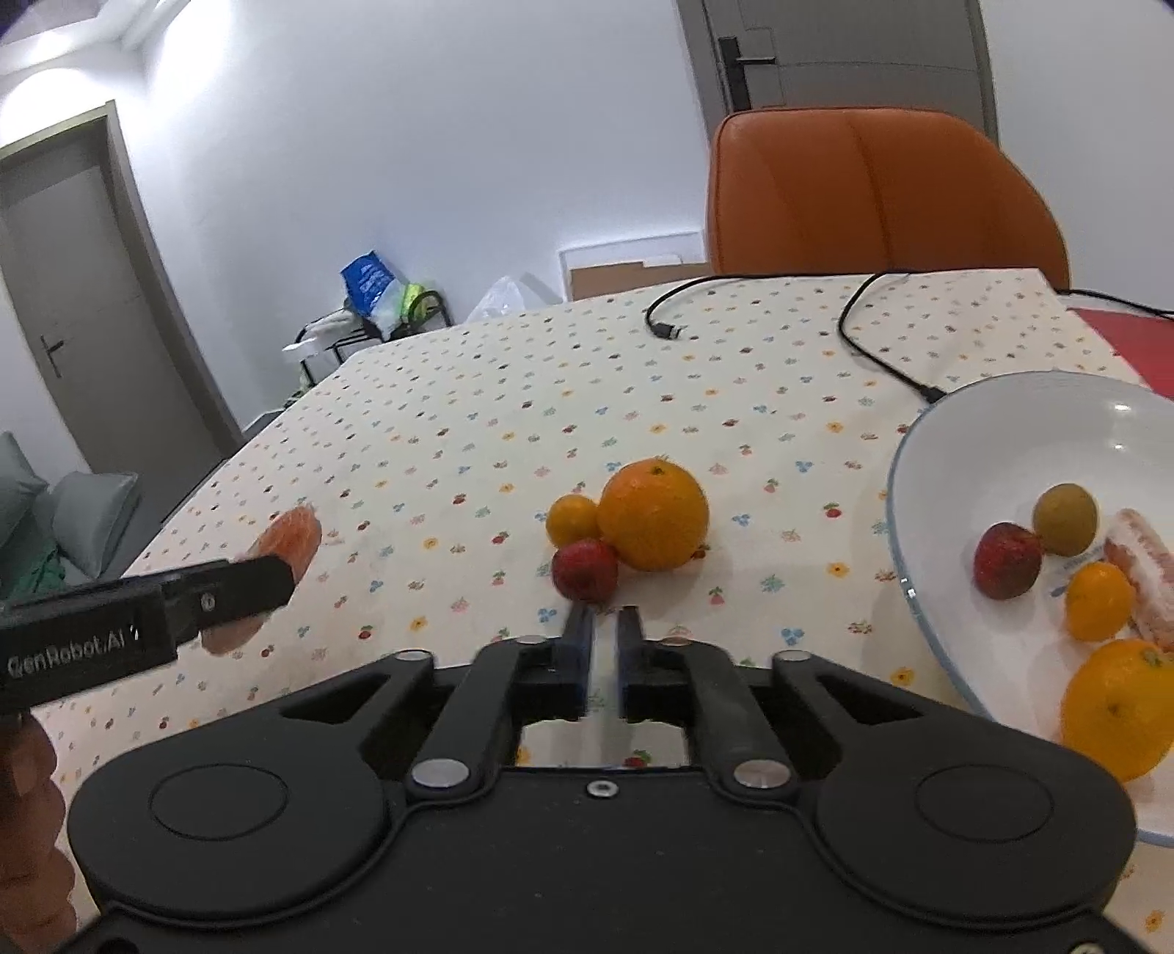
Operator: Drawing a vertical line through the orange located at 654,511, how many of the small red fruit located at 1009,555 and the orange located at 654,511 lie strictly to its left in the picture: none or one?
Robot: None
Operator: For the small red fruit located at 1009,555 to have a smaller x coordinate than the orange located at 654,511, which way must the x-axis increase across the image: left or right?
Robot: Left
